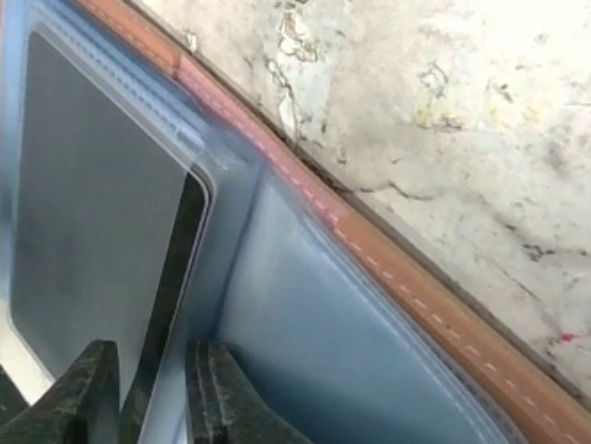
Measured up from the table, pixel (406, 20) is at 0.0 inches.
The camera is 3.3 inches above the table.
